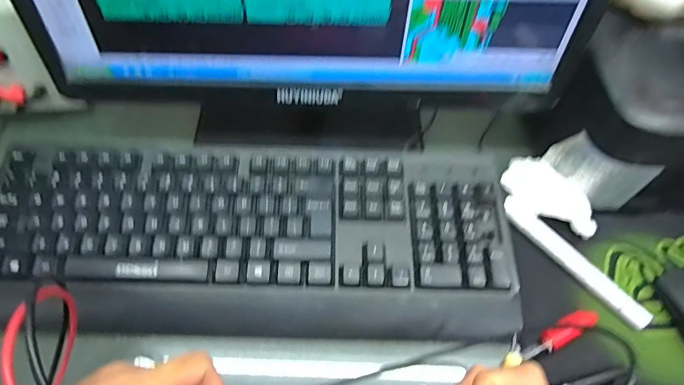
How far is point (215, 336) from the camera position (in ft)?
1.110

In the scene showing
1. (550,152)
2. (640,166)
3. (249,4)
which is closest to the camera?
(249,4)

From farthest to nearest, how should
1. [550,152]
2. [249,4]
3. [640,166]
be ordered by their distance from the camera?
[550,152] → [640,166] → [249,4]

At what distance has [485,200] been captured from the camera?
37.7 centimetres

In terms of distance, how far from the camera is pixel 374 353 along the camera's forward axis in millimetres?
341

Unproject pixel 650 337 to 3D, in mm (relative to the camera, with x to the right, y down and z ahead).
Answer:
(240, 114, 349)

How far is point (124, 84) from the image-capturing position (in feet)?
1.192

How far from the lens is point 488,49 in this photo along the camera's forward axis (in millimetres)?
361

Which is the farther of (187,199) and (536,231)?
(536,231)

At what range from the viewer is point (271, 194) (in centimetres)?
36.3

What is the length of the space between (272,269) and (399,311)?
0.104 m

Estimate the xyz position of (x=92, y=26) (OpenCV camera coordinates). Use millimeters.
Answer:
(-194, -128, 335)

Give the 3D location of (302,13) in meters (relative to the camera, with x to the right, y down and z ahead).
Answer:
(-0.031, -0.133, 0.333)

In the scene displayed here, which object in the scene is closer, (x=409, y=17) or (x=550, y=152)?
(x=409, y=17)

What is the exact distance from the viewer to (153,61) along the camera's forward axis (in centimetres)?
36.1

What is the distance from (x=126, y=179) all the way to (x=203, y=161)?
0.065 meters

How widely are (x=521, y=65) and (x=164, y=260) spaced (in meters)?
0.328

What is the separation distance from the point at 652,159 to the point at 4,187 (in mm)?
515

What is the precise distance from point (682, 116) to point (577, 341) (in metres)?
0.179

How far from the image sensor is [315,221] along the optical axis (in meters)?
0.357

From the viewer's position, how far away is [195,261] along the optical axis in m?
0.338

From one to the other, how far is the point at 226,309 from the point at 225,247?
4.9 centimetres

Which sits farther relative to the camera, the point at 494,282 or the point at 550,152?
the point at 550,152
